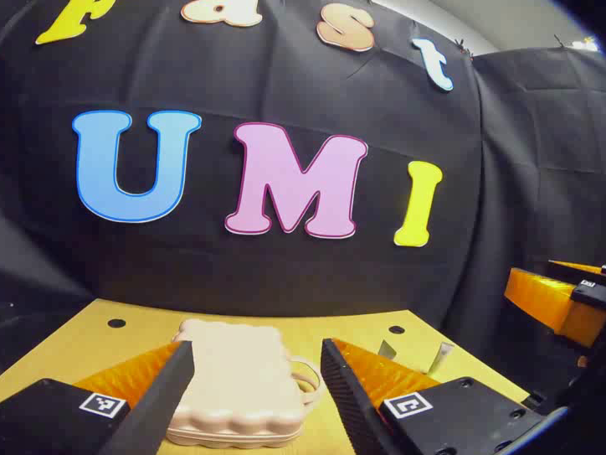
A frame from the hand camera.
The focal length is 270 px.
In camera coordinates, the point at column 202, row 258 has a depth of 675 millimeters.
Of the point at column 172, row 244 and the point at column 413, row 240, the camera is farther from the point at column 413, row 240.
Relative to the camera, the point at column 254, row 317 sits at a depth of 786 millimeters.
